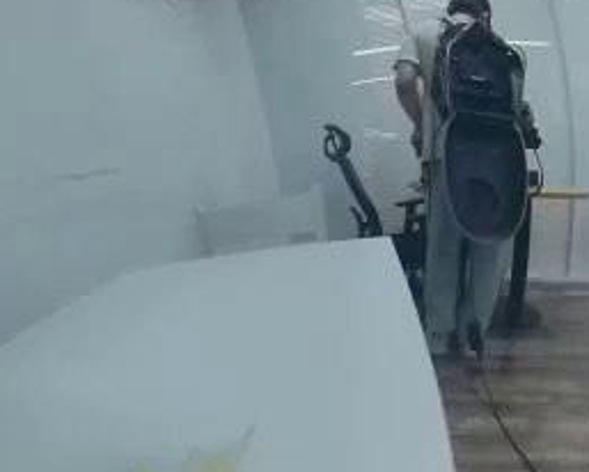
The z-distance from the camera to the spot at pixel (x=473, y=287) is 155.9 centimeters.
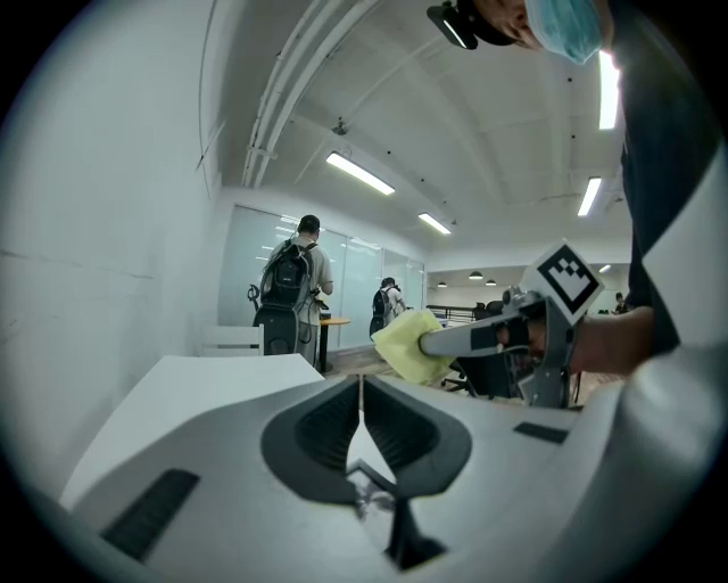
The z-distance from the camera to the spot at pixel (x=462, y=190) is 314.6 centimeters.
